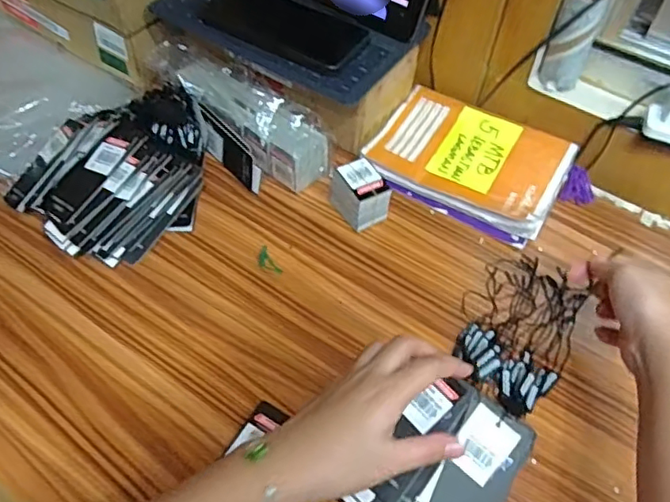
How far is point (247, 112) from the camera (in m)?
0.602
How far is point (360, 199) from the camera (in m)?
0.567
